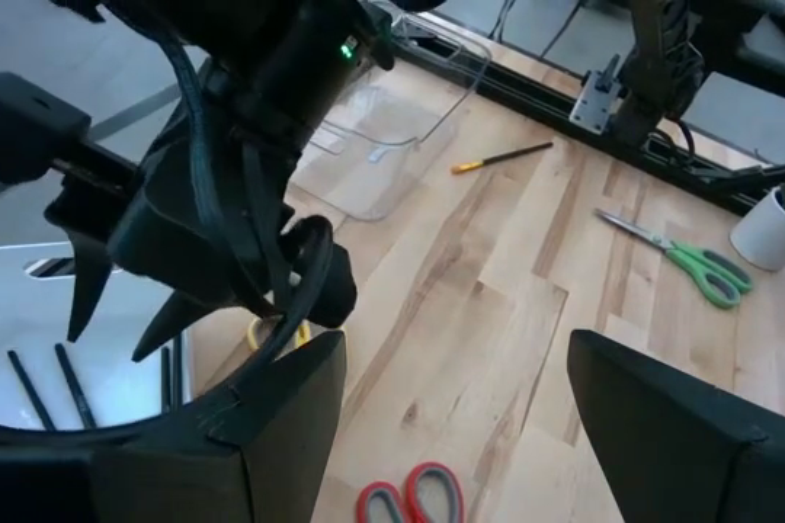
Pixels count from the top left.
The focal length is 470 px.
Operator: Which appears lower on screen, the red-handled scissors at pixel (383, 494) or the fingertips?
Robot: The red-handled scissors at pixel (383, 494)
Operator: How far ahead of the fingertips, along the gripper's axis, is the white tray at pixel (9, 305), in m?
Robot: 0.192
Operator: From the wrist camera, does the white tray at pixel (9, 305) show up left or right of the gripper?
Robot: left
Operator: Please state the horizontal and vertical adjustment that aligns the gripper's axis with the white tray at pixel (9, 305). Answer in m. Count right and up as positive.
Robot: [-0.290, -0.079]
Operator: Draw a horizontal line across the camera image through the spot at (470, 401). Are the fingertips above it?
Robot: Yes
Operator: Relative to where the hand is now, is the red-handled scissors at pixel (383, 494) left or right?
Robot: left
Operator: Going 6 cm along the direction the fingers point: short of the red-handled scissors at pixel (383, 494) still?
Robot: Yes
